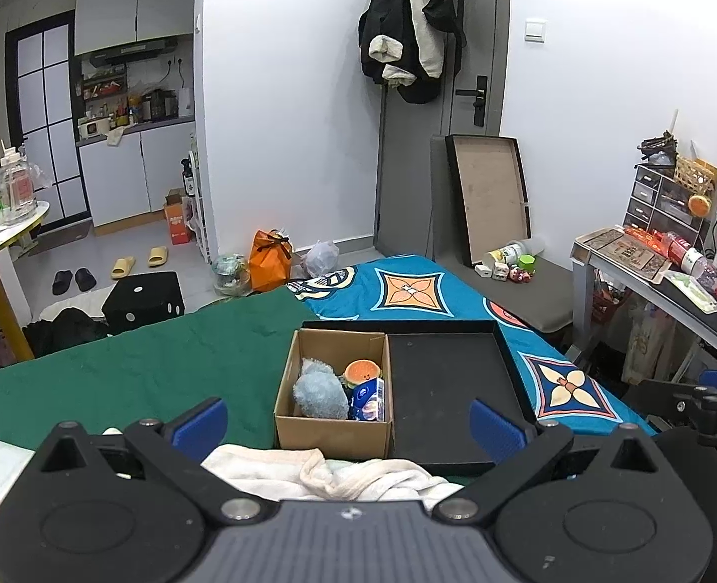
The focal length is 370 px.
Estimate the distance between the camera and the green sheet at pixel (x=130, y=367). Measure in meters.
It's about 0.644 m away.
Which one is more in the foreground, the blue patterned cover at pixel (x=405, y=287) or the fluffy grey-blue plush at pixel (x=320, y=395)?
The fluffy grey-blue plush is nearer.
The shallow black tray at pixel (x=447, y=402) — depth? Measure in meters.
Its depth is about 0.602 m.
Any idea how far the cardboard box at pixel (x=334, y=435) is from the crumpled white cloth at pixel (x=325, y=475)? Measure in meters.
I'd say 0.056 m.
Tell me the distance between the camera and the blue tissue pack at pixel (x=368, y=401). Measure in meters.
Roughly 0.524 m.
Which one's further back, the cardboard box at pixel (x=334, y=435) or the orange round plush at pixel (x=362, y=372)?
The orange round plush is more distant.
